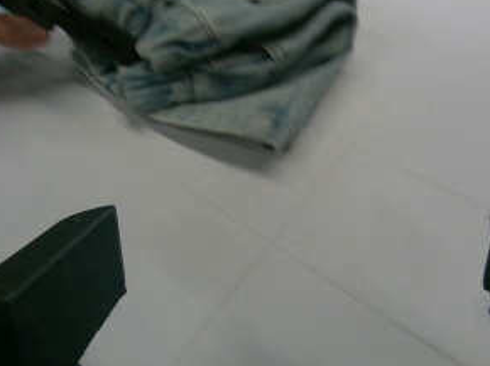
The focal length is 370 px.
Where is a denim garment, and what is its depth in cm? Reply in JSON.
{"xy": [242, 51], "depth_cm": 25.4}
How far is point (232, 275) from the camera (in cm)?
20.4
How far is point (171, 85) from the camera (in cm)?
25.4
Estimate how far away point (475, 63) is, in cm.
29.1
